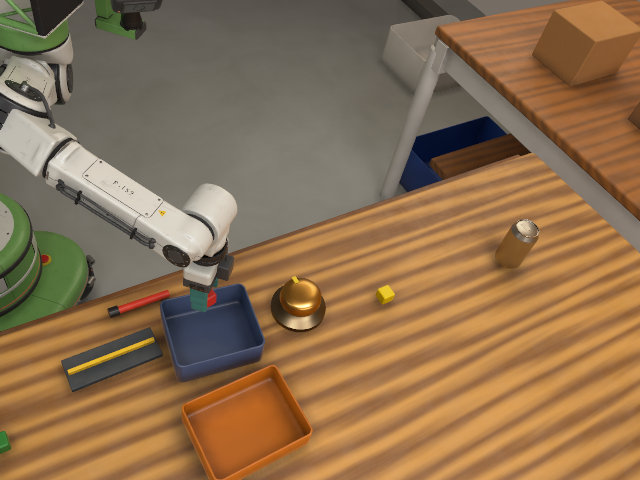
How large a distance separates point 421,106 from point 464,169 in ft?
1.040

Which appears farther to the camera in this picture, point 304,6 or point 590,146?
point 304,6

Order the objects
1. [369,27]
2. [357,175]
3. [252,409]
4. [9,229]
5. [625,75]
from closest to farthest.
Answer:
[252,409] → [9,229] → [625,75] → [357,175] → [369,27]

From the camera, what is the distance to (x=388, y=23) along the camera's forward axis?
3922 millimetres

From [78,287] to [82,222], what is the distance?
1.829 ft

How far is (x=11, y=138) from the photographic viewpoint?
34.05 inches

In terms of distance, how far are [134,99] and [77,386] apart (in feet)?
7.164

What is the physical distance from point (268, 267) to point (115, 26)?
63.2 centimetres

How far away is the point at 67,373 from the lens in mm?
1149

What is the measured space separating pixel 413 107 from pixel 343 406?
1.561 meters

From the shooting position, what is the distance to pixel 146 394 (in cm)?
116.1

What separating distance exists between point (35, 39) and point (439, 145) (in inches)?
88.02

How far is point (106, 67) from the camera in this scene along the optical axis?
314.7 centimetres

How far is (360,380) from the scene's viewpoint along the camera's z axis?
1.258 metres

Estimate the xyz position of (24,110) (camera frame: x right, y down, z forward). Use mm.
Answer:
(-431, -189, 871)

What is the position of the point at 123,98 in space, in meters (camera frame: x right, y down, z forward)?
(-0.992, -0.714, 3.014)

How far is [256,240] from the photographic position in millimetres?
2574

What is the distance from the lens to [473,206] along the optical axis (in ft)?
5.439

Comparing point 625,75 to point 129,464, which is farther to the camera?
point 625,75

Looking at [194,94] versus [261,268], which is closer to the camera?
[261,268]

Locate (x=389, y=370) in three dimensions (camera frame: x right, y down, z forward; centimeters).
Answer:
(14.9, 28.1, 128.5)

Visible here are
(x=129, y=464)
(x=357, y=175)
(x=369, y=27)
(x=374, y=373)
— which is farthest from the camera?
(x=369, y=27)

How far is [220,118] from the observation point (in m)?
3.041
